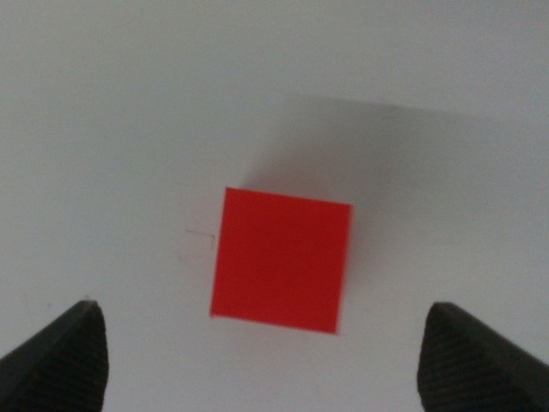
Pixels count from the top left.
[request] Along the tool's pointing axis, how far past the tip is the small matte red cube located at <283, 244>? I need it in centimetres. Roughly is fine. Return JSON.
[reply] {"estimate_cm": 9}
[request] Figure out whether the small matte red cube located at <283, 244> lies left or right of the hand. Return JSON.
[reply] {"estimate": "right"}
